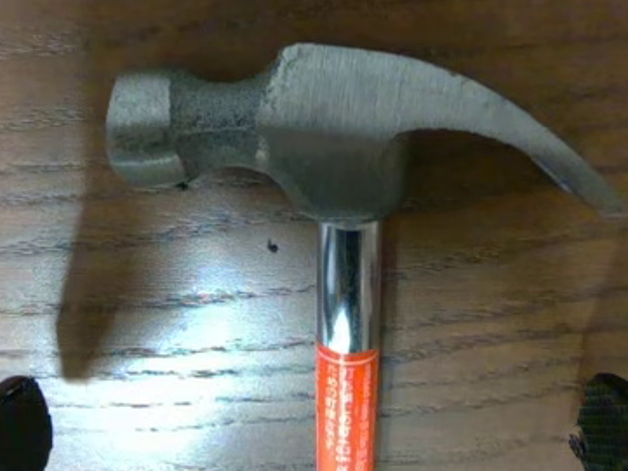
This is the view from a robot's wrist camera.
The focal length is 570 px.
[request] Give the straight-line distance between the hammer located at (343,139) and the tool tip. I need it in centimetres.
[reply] 5.0 centimetres, roughly.
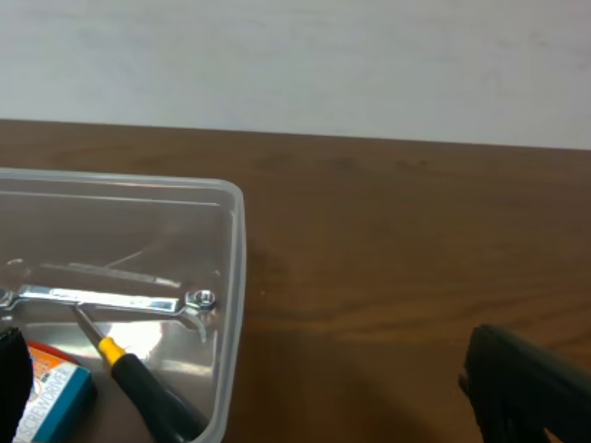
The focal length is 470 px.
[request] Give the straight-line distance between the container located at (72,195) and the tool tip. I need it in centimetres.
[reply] 23.4 centimetres, roughly.
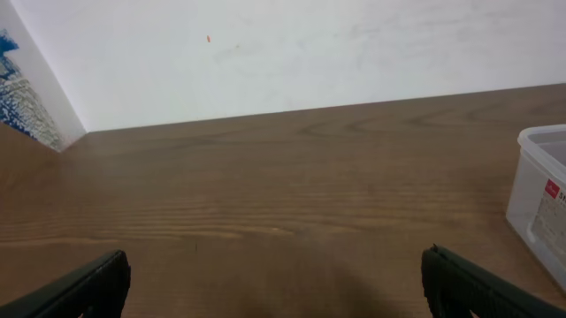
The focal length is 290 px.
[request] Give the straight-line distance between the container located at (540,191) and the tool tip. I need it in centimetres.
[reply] 25.4 centimetres, roughly.
